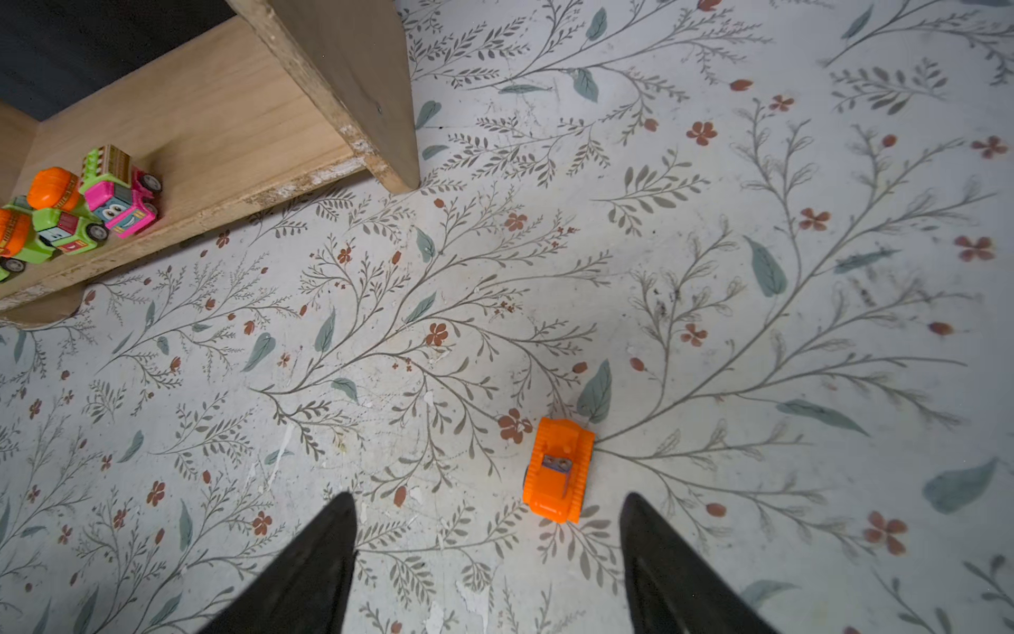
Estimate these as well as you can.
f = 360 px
1. What's the actual width across the orange car at pixel (x=561, y=452)? I need it in centimeters. A rough figure will do.
Best guess: 3 cm.
2. between the orange car at pixel (x=561, y=452) and the pink-and-green car at pixel (x=118, y=188) which is further from camera
It's the pink-and-green car.
